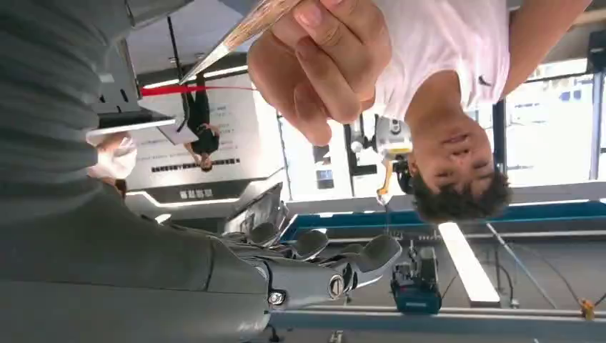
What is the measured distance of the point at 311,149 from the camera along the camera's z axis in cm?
614.3

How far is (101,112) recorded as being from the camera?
102.1 cm

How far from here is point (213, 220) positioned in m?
6.155

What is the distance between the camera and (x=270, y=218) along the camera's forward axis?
3.844 m

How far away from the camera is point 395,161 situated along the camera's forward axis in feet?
6.337
